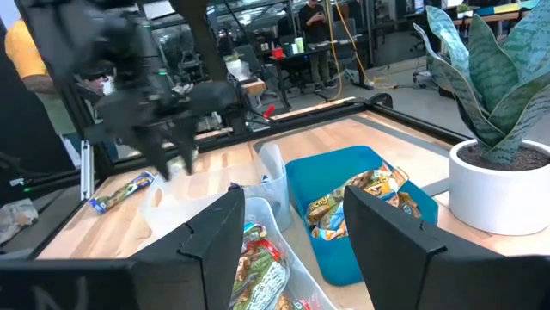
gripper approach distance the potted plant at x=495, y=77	18 cm.
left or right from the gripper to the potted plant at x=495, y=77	Right.
